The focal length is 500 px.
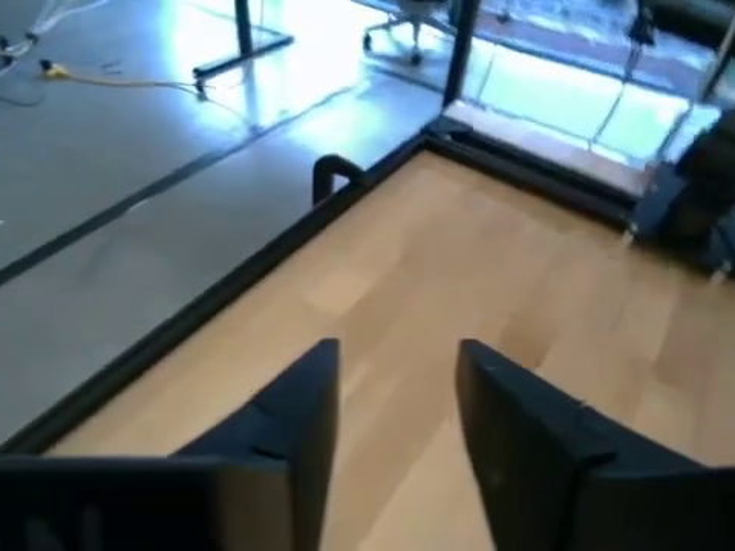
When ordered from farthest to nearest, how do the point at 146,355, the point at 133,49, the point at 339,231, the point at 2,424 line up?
the point at 133,49, the point at 2,424, the point at 339,231, the point at 146,355

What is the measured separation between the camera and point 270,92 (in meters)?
2.818

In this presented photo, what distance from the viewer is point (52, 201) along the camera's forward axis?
1.953 m

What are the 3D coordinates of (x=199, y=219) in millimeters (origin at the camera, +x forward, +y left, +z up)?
(1947, 666, 221)

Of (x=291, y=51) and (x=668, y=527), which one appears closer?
(x=668, y=527)

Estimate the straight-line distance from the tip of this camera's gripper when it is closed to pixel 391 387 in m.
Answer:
0.360

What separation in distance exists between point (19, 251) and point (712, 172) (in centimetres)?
201.4

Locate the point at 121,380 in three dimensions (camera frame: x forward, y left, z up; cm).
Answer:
(42.9, 21.7, -9.2)

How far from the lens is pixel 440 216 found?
0.653 m

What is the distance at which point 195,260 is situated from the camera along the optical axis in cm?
177.8

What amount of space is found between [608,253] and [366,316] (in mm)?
328

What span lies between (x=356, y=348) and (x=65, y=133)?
2.436 metres

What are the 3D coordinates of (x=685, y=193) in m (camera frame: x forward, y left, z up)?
(0.599, -0.379, 0.098)

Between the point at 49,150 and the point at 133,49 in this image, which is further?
the point at 133,49

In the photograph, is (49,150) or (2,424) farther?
(49,150)

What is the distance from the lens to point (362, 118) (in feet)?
8.761

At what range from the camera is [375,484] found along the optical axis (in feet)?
1.291

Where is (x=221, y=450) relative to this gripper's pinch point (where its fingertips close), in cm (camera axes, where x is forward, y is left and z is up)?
(-5.0, 2.5, -0.1)

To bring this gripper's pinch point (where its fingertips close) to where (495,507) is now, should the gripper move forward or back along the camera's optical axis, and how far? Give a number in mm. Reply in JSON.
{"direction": "back", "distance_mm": 24}

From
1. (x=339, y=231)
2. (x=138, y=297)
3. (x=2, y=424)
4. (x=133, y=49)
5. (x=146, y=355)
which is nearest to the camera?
(x=146, y=355)

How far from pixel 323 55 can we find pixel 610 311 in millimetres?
3098

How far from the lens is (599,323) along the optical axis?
539 mm

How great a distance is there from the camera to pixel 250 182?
2.164 metres

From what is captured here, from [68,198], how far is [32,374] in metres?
0.877

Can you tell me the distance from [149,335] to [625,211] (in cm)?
60.0

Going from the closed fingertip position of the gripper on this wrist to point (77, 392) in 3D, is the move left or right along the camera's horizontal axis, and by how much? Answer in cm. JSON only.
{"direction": "left", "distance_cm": 25.2}

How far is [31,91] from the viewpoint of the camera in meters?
2.572
